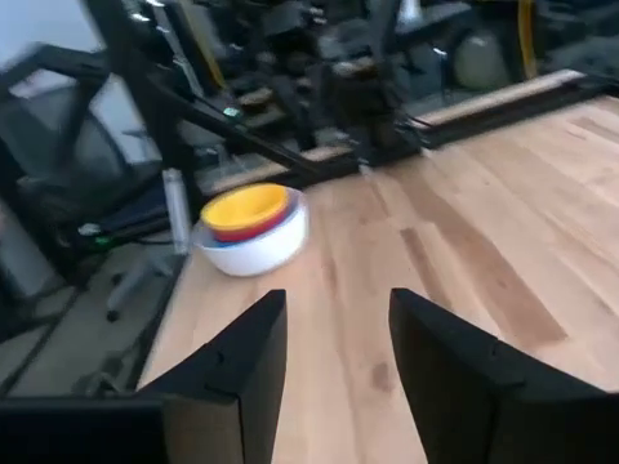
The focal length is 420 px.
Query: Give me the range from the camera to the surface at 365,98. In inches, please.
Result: 26.9 inches or so.
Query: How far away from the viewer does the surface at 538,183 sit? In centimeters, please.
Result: About 53.8 centimeters.
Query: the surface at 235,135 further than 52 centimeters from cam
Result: yes
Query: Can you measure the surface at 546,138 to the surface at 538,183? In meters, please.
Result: I get 0.134 meters.
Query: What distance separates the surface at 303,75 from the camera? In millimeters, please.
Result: 523 millimeters or so.
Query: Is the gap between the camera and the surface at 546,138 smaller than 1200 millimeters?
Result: yes
